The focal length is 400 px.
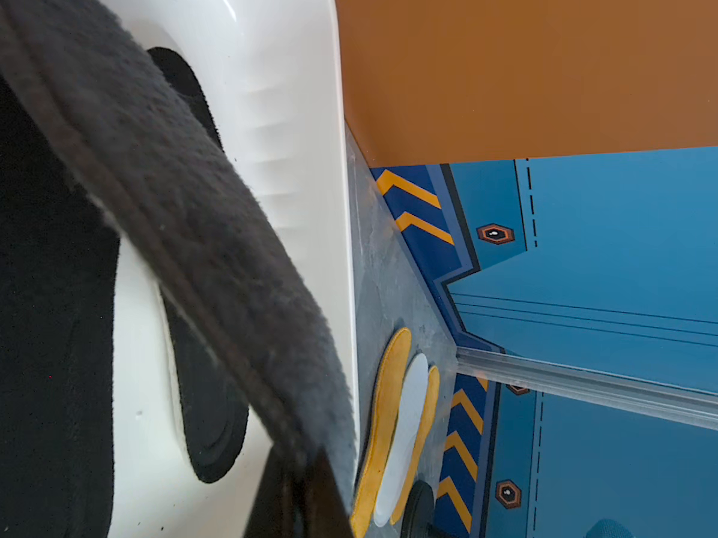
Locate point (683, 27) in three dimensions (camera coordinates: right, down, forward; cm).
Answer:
(21.0, -15.1, 29.0)

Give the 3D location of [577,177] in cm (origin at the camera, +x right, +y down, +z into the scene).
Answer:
(21.1, -8.7, 43.1)

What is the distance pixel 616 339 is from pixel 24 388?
30.39 inches

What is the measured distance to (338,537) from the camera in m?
0.067

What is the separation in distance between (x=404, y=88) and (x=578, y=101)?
14.2 centimetres

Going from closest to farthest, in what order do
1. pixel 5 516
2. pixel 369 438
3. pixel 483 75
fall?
pixel 5 516 < pixel 483 75 < pixel 369 438

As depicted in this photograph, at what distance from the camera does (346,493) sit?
0.273 feet

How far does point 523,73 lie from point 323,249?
221mm

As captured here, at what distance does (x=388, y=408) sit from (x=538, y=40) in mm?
398

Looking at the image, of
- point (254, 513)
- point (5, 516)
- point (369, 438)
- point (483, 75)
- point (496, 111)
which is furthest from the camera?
point (369, 438)

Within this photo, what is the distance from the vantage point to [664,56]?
0.310m

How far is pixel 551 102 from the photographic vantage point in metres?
0.361

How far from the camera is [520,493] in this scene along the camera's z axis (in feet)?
2.714

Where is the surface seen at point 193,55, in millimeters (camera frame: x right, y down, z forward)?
(-100, -120, 221)

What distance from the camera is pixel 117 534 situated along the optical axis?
8.07 inches

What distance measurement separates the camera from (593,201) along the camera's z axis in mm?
456

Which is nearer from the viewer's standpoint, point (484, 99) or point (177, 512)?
point (177, 512)

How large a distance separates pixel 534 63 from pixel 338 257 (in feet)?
0.720

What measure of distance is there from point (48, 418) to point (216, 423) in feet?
0.349

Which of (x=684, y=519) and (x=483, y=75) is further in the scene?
(x=684, y=519)

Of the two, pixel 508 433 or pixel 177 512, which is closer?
pixel 177 512

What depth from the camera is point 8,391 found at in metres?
0.144

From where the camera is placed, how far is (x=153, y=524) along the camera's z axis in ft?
0.744
